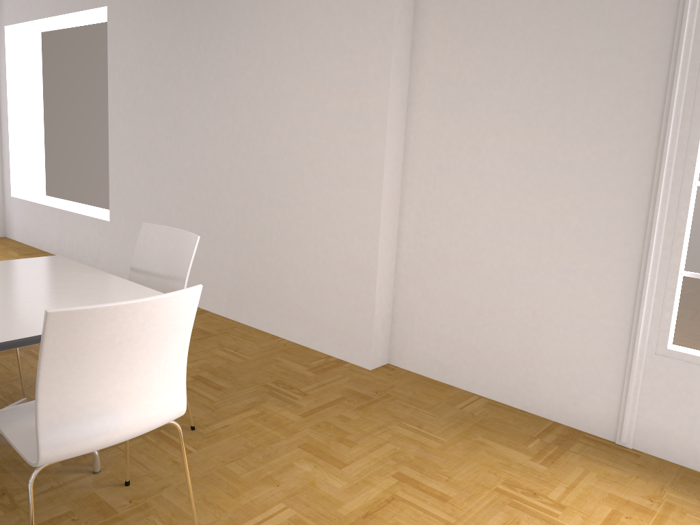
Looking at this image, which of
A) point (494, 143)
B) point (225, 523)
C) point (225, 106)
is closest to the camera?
point (225, 523)

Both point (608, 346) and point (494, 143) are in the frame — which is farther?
point (494, 143)

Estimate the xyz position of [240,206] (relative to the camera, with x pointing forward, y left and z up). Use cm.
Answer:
(444, 80, 32)

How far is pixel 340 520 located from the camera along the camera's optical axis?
2261mm

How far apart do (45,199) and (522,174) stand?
5.97 metres

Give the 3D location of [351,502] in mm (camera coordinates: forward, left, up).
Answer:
(2382, -7, -992)

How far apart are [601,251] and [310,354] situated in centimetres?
193

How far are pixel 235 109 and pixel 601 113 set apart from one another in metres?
2.54

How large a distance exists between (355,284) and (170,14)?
2727mm

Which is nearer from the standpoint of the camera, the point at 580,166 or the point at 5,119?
the point at 580,166

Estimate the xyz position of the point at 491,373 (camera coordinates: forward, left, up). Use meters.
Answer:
(3.43, -0.80, -0.70)

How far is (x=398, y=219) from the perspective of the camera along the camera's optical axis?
3.75 meters

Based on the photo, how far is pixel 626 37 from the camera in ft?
9.19

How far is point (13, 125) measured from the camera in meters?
7.10

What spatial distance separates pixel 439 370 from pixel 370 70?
1831 millimetres

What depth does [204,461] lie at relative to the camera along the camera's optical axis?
8.56 ft

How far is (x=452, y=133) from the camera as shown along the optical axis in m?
3.45

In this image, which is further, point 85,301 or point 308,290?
point 308,290

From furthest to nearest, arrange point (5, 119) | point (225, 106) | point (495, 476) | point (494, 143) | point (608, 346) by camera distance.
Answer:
point (5, 119) > point (225, 106) > point (494, 143) > point (608, 346) > point (495, 476)

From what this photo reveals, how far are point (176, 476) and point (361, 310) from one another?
1.61 meters

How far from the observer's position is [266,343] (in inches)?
164

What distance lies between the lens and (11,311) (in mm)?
2174

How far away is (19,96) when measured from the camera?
710 centimetres
